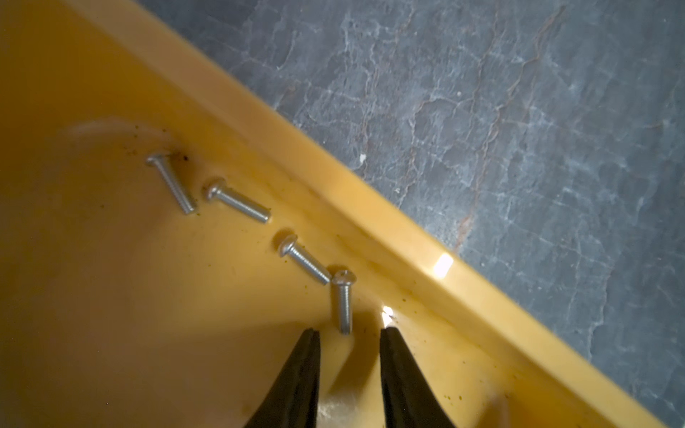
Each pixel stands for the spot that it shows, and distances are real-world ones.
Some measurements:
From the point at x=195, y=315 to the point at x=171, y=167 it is 53 mm.
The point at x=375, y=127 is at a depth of 105 mm.
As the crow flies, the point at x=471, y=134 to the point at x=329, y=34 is 77 mm.
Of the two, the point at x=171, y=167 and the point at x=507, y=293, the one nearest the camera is the point at x=171, y=167.
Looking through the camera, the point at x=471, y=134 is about 111 mm away.
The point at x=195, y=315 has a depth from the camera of 94 mm.
